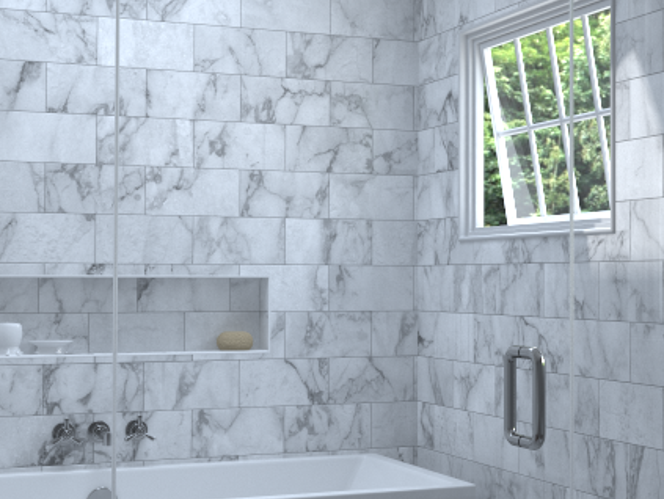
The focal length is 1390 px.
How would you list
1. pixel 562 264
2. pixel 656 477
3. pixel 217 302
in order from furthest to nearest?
pixel 217 302
pixel 562 264
pixel 656 477

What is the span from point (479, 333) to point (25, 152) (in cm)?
225

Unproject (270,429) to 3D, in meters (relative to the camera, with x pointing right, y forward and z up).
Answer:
(-0.27, 6.23, -0.80)

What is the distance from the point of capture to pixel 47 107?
6.69 metres

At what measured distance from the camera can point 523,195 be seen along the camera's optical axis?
21.9 ft

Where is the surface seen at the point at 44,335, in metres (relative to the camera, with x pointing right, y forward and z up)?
(-1.26, 6.31, -0.38)

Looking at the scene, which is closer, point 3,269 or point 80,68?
point 3,269

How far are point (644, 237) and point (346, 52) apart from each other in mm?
2050

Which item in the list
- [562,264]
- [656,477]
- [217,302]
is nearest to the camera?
[656,477]

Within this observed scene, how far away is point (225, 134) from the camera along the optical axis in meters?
6.80

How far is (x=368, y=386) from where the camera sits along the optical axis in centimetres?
646

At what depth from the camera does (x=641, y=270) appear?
5.82 meters

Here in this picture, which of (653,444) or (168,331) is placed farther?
(168,331)

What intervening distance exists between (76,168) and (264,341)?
1.19 m

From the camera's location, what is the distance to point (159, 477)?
599cm

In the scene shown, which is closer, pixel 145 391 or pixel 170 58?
pixel 145 391

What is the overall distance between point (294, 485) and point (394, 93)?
2166 millimetres

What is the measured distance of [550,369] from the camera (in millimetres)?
5889

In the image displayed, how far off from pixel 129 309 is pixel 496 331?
5.46ft

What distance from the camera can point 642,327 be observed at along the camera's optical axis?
569cm

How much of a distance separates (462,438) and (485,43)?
209cm

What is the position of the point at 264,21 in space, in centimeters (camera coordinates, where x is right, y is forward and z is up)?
(-34, 713, 116)

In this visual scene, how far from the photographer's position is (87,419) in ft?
20.0
